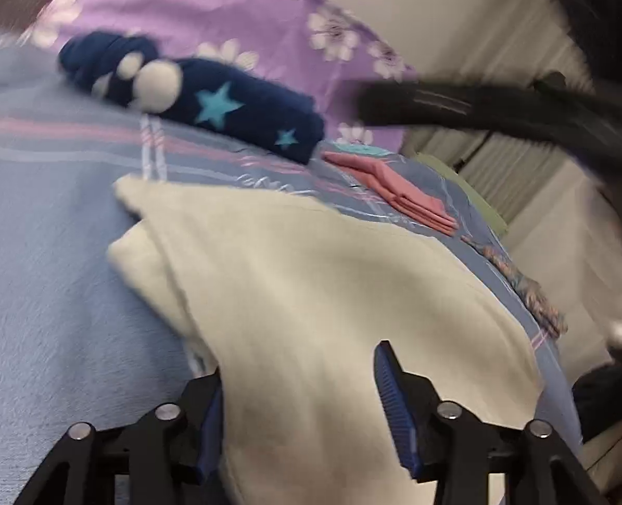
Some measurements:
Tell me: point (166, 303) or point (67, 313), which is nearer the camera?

Point (67, 313).

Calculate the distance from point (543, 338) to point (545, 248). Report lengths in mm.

820 mm.

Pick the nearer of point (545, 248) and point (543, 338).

Point (543, 338).

